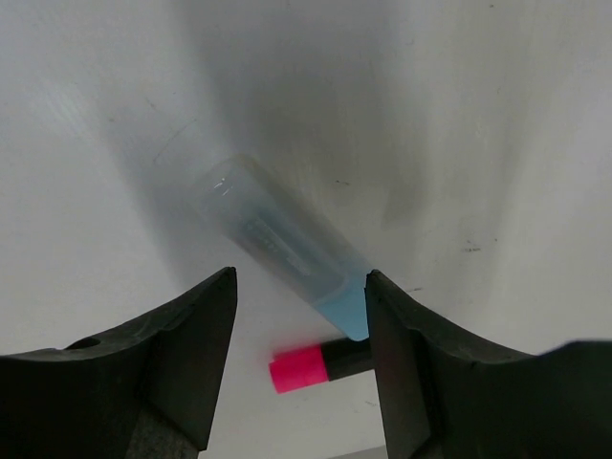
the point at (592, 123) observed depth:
142 millimeters.
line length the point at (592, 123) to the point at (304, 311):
151 millimeters.
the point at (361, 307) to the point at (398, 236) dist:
38 millimeters.
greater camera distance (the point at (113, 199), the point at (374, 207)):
The point at (374, 207).
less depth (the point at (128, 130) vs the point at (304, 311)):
The point at (128, 130).
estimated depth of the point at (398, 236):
170 millimeters.
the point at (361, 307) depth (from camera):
177 millimeters.
